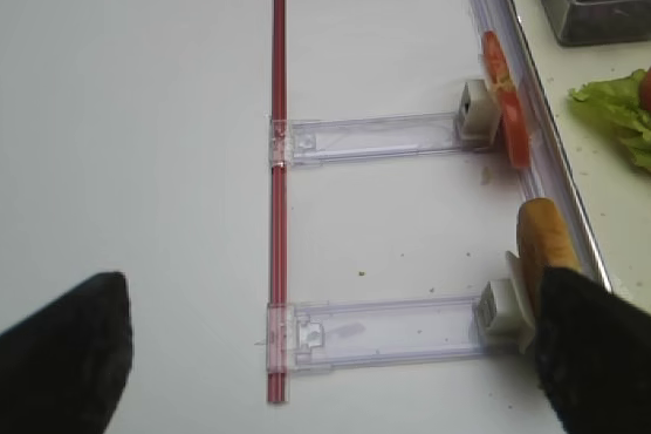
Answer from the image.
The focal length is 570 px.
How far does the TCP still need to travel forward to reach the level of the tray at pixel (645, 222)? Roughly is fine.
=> Approximately 22 centimeters.
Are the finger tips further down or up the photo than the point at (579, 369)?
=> In the photo, the finger tips appear further up.
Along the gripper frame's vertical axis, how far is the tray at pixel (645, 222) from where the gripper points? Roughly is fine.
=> The TCP, moving up or down in gripper coordinates to center on the tray at pixel (645, 222), needs to go 9 centimeters down.
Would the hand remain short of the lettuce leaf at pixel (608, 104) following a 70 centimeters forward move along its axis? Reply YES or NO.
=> NO
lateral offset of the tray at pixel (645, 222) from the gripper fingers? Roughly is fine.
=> Should be 20 centimeters right.
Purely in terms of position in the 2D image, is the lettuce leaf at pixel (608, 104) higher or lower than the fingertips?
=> The lettuce leaf at pixel (608, 104) is higher in the 2D image.
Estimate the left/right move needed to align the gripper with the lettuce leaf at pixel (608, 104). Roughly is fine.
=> Roughly 19 centimeters right for the lettuce leaf at pixel (608, 104).
